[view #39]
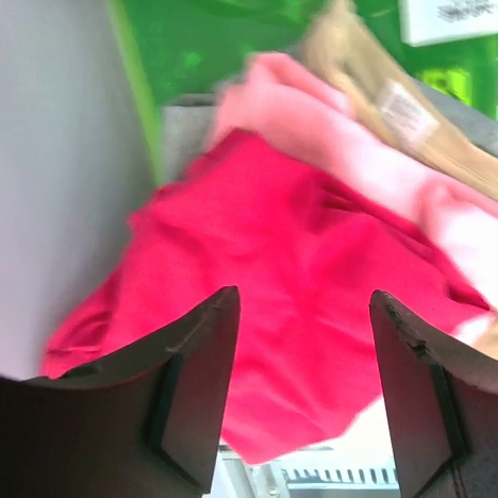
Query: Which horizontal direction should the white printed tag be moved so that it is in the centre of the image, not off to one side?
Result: left
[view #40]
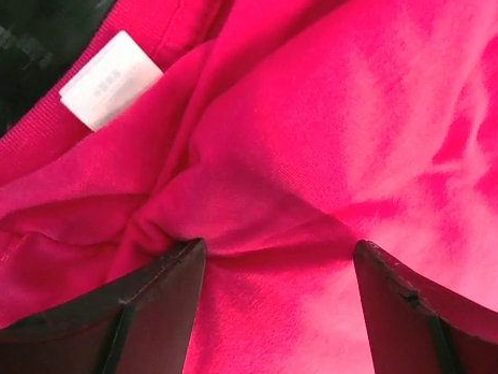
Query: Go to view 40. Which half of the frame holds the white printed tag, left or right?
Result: left
